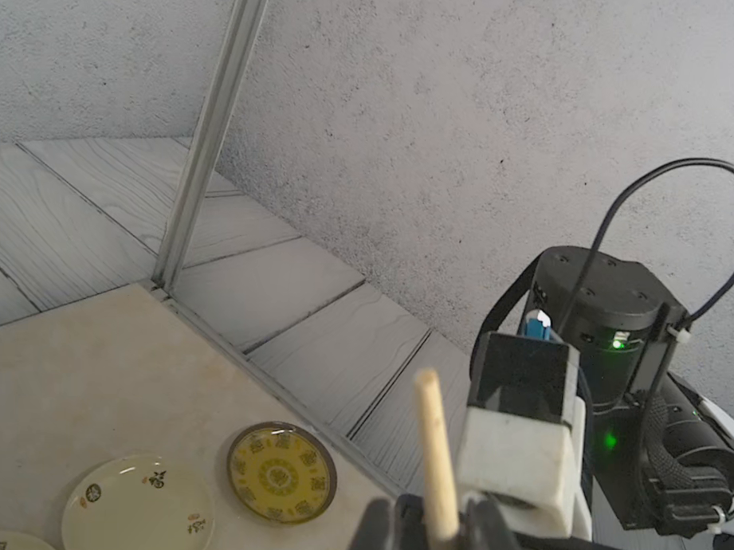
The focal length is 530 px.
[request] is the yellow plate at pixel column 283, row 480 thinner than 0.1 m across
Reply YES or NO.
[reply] NO
